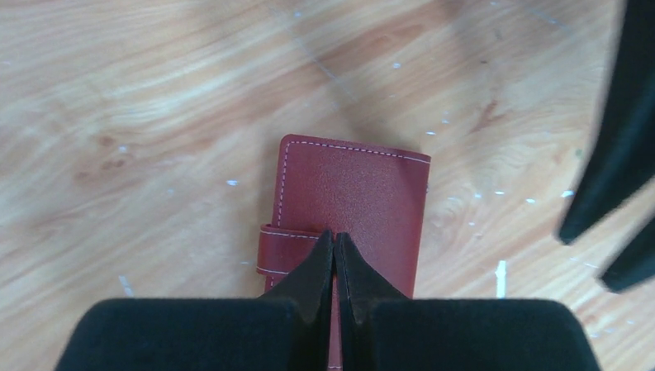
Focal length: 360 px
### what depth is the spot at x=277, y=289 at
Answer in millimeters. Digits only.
86

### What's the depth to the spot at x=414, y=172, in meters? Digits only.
0.166

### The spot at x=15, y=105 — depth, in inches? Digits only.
6.2

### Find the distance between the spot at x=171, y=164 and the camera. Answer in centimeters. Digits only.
17.0

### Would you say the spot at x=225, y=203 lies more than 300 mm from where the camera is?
nope

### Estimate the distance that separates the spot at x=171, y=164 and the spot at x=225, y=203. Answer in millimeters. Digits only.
31

